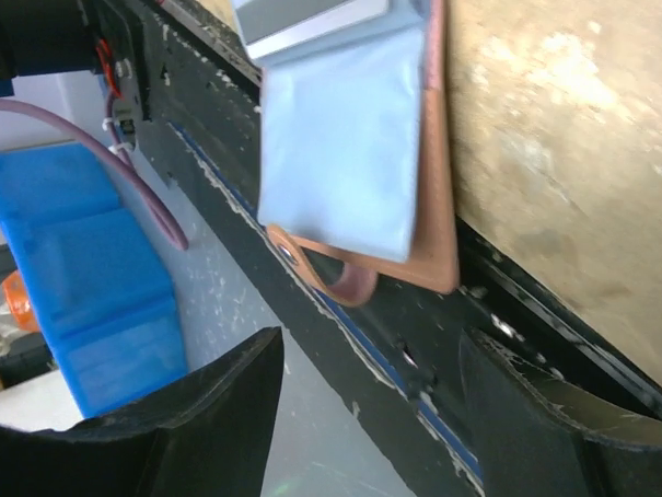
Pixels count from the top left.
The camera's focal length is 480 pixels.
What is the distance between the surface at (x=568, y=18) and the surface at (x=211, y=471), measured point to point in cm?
11.1 cm
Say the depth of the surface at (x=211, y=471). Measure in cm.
8.2 cm
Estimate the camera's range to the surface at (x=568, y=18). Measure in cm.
9.4 cm
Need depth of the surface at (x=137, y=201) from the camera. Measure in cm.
50.8 cm
